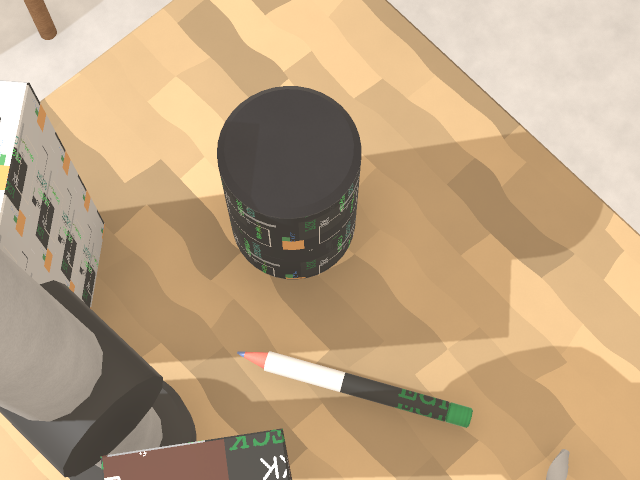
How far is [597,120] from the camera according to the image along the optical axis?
1717mm

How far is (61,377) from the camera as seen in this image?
374 mm

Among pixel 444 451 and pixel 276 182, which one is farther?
pixel 444 451

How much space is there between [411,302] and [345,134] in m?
0.13

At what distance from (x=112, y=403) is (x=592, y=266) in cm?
33.7

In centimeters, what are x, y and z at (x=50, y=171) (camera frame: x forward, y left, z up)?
(52.6, 13.1, 3.3)

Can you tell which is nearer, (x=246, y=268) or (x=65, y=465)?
(x=65, y=465)

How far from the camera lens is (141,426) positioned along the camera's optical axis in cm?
51.5

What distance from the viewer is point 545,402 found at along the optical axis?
616 millimetres

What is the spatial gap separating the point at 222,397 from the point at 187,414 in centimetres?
3.9

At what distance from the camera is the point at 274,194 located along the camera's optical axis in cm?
54.0

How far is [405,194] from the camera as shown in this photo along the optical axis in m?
0.66

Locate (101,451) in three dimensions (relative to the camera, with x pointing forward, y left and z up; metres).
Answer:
(0.446, 0.090, -0.087)

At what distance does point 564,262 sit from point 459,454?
132mm

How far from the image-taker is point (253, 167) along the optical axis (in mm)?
545

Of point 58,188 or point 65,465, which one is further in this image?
point 58,188

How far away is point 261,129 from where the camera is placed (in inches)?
21.73
